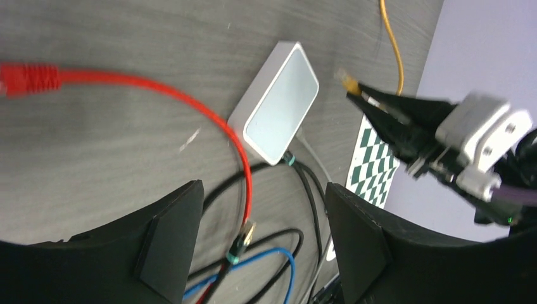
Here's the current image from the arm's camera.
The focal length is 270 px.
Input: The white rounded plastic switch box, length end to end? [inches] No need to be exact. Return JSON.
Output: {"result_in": 4}
